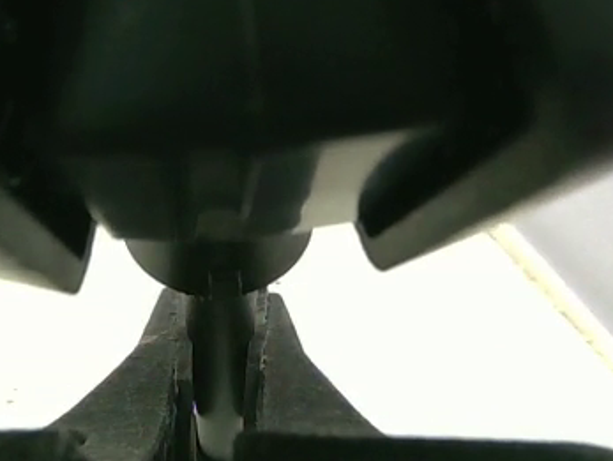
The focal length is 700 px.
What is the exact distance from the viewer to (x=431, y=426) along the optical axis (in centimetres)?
34.1

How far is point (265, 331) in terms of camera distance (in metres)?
0.115

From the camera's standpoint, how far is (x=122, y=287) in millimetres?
352

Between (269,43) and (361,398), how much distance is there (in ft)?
1.020

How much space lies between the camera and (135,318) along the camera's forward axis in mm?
343

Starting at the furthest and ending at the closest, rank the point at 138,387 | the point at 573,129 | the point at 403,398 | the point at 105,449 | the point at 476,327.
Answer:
the point at 476,327 > the point at 403,398 > the point at 138,387 > the point at 105,449 > the point at 573,129

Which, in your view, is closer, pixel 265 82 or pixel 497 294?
pixel 265 82

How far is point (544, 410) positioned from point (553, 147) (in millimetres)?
344

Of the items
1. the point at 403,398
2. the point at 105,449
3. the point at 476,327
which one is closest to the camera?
the point at 105,449

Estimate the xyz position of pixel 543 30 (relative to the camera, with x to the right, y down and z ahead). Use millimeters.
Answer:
(14, -12, 41)

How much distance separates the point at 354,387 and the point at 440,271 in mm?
93

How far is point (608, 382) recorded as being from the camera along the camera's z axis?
37.7 cm

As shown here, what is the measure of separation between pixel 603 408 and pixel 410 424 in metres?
0.105

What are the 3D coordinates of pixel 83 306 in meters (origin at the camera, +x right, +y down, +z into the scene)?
(-0.111, 0.038, 0.341)

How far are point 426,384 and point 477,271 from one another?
0.082 meters

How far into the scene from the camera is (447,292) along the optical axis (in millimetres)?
391

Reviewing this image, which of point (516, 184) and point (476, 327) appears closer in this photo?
point (516, 184)

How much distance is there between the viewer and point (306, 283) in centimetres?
37.6

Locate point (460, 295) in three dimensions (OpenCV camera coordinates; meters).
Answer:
(0.085, 0.036, 0.391)

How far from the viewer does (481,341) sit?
376mm

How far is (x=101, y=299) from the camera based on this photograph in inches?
13.62

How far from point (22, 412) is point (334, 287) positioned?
16.9 centimetres

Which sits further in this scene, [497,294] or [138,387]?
[497,294]
